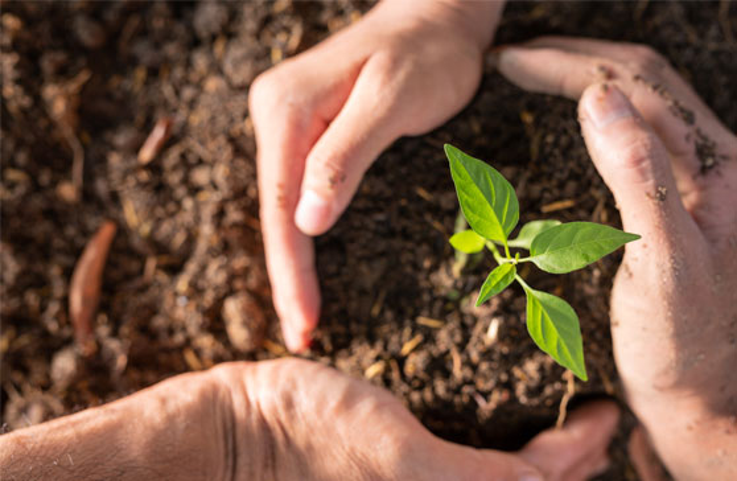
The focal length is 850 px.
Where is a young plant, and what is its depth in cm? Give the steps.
Position in the image: (540, 245)
Endpoints: (448, 144), (585, 379)
Size in pixels = √((585 − 448)² + (379 − 144)²) = 272 px
True size ≈ 7.5 cm
Distance from the camera = focal length × true size ÷ size in pixels = 850 × 7.5 ÷ 272 = 23.4 cm
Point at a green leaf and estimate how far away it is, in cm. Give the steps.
Position in the image: (575, 246)
Endpoints: (530, 255), (638, 235)
Size in pixels = √((638 − 530)² + (255 − 235)²) = 110 px
True size ≈ 3.0 cm
Distance from the camera = focal length × true size ÷ size in pixels = 850 × 3.0 ÷ 110 = 23.2 cm
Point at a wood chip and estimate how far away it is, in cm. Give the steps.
Position in the image: (89, 287)
Endpoints: (82, 353), (106, 221)
Size in pixels = √((106 − 82)² + (353 − 221)²) = 134 px
True size ≈ 5.5 cm
Distance from the camera = focal length × true size ÷ size in pixels = 850 × 5.5 ÷ 134 = 34.9 cm
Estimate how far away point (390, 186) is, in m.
0.31
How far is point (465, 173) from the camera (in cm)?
23.0
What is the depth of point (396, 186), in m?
0.31
